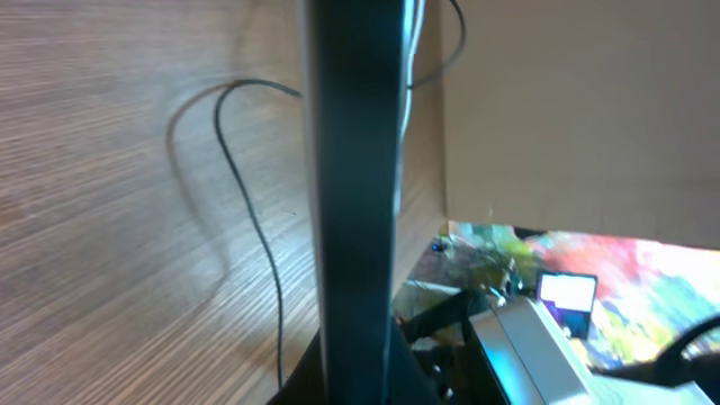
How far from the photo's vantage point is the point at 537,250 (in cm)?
229.6

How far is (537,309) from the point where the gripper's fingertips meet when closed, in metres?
0.071

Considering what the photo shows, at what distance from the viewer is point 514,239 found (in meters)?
2.394

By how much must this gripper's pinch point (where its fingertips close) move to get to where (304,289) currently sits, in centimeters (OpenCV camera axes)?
(-6.8, 7.2, 35.4)

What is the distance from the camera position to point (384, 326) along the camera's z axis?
5.6cm

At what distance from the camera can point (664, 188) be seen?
0.673 metres

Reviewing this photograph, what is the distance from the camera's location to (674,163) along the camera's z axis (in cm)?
64.9

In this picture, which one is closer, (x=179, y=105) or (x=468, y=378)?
(x=468, y=378)

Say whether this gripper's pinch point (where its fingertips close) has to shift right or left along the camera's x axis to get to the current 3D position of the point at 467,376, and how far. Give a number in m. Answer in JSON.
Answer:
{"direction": "right", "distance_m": 0.053}

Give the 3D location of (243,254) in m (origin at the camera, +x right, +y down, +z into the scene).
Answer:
(-0.114, 0.050, 0.356)

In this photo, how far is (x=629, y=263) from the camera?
201.5 centimetres

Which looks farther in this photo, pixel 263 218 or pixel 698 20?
pixel 698 20

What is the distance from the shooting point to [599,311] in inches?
85.71

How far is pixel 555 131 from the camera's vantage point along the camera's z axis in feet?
2.391

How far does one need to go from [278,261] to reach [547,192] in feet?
2.091

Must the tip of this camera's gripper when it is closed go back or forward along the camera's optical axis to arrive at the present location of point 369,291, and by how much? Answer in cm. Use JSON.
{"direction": "back", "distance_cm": 4.2}

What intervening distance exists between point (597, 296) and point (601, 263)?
22.5cm

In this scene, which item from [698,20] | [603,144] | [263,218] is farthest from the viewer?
[603,144]

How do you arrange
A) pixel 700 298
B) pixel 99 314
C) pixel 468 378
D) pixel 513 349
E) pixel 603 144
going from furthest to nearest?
pixel 700 298
pixel 603 144
pixel 99 314
pixel 468 378
pixel 513 349

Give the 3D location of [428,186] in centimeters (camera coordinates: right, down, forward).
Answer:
(14.9, -3.8, 80.6)

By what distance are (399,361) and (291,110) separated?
1.188 ft

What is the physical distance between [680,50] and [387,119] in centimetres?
78.5

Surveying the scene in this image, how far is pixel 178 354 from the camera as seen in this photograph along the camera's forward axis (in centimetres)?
30.4

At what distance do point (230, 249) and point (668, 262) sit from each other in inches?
93.37

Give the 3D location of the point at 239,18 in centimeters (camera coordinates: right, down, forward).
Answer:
(-10.8, -16.4, 32.1)

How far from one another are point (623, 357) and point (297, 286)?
250.9 centimetres

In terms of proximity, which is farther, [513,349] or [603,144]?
[603,144]
